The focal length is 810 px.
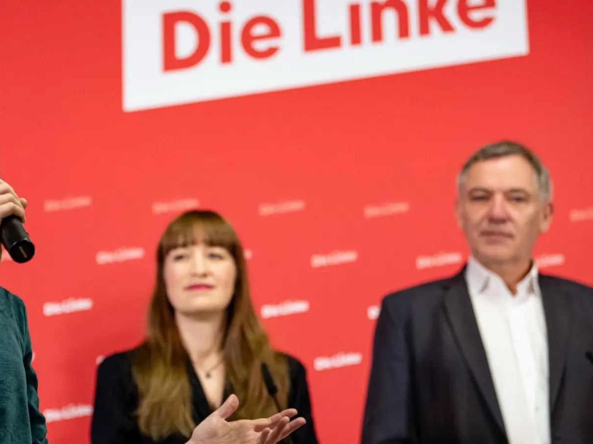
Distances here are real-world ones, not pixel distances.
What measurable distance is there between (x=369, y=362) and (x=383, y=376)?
39 centimetres

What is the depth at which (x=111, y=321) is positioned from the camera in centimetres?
323

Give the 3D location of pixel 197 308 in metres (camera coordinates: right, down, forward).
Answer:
(-0.36, 0.31, 2.93)

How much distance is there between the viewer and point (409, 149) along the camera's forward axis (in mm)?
3241

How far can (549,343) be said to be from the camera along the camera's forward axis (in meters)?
2.71

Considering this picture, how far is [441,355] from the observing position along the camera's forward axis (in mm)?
2681

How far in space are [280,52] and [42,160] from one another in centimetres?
110

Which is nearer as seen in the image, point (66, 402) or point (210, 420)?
point (210, 420)

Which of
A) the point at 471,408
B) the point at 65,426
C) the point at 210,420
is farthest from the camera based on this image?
the point at 65,426

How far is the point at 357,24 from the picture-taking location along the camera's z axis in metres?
3.35

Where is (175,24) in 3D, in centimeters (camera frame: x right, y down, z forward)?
(-52, -84, 345)

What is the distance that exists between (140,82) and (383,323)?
150 centimetres

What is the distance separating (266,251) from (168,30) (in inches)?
41.5

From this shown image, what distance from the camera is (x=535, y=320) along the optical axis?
281 cm

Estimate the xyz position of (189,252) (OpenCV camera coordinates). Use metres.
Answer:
(-0.39, 0.11, 2.99)

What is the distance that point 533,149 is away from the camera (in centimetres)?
316

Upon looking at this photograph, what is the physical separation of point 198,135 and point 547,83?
1.40 m

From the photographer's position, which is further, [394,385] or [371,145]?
[371,145]

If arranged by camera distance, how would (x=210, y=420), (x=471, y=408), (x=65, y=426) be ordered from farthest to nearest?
1. (x=65, y=426)
2. (x=471, y=408)
3. (x=210, y=420)

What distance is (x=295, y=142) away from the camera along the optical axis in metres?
3.30

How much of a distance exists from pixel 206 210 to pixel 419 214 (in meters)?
0.82

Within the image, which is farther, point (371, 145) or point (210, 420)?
point (371, 145)

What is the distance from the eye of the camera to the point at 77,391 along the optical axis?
10.4ft
